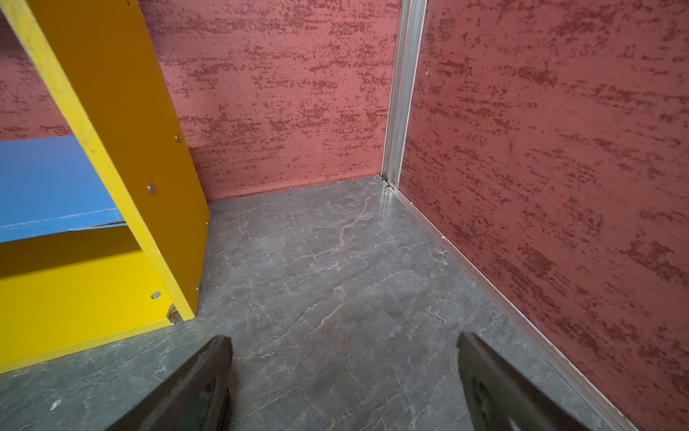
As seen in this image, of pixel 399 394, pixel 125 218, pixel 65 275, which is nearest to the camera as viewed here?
pixel 125 218

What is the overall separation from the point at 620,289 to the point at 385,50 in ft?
1.536

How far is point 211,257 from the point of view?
0.348 m

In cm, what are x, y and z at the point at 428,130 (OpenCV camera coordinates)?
(17.1, -14.6, 46.7)

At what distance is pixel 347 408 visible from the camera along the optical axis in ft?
0.698

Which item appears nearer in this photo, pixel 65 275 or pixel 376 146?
pixel 65 275

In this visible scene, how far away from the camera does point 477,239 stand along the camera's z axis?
398 mm

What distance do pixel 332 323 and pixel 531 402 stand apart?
0.231 metres

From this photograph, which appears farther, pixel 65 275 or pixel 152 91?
pixel 65 275

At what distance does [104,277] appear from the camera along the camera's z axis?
0.304 m

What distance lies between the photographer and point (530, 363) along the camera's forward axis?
9.59 inches

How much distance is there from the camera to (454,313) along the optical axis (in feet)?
0.942

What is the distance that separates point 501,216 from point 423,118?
0.226m

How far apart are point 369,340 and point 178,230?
9.54 inches

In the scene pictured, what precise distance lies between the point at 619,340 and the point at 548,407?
305 mm

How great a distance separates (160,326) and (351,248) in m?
0.248

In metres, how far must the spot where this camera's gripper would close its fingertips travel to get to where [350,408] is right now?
0.163

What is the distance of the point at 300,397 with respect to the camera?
0.218 m

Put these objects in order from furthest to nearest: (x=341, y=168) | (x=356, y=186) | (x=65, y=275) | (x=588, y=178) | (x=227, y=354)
(x=341, y=168), (x=356, y=186), (x=65, y=275), (x=588, y=178), (x=227, y=354)

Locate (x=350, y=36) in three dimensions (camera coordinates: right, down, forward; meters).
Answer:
(0.018, -0.291, 0.431)

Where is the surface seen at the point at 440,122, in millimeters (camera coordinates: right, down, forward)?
(180, -149, 433)

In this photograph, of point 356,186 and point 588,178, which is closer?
point 588,178

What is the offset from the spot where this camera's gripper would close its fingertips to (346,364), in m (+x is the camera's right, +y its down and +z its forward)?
(0.005, 0.092, 0.146)

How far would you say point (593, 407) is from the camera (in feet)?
0.708

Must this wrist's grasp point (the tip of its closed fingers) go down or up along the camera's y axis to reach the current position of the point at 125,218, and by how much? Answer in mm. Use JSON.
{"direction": "up", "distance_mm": 46}

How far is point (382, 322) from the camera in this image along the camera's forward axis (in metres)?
0.277

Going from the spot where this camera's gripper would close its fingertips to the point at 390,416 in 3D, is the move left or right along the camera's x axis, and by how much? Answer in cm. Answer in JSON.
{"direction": "right", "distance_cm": 4.4}
